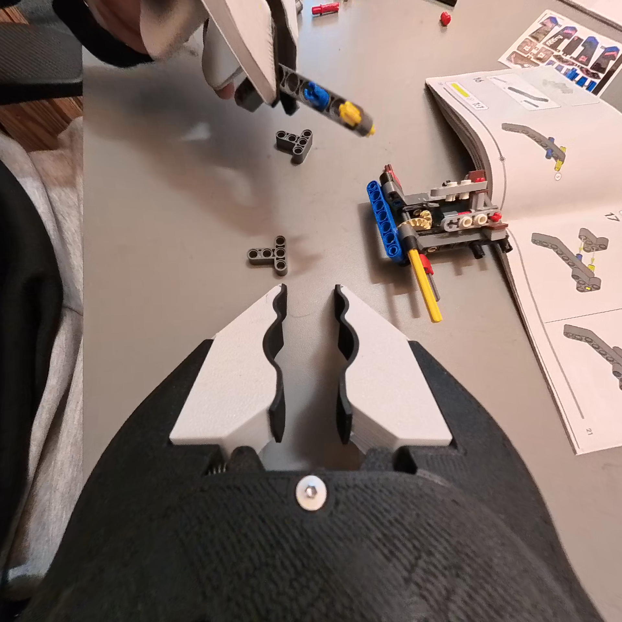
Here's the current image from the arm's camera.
depth from camera for the table located at 168,235 Depth: 16.5 centimetres.
how far apart point 275,167 and the table located at 168,235 roughly 8.4 centimetres
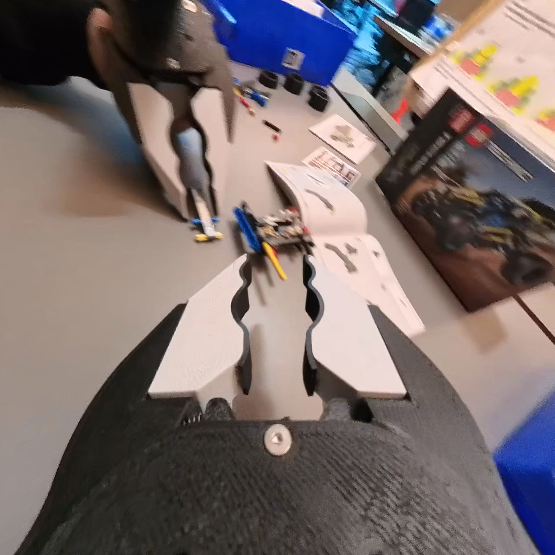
depth from camera for the sticker sheet located at 333,168 Depth: 37.6 centimetres.
how far apart the beam located at 207,225 and point 65,116 roughly 18.7 centimetres
